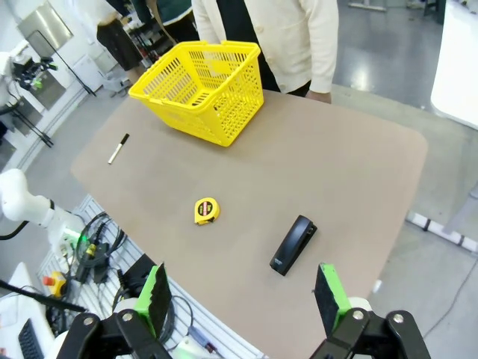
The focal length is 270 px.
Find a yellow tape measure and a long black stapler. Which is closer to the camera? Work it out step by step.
Yellow tape measure: pixel (205, 211), depth ≈ 62.9 cm
Long black stapler: pixel (293, 244), depth ≈ 48.8 cm
Comparison: 48.8 < 62.9
Answer: long black stapler
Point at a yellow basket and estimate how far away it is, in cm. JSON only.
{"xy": [201, 90], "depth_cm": 91.0}
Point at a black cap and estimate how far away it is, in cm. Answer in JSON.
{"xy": [125, 138], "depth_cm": 95.3}
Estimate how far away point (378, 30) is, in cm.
223.1
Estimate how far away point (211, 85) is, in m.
0.88
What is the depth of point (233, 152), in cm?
71.8
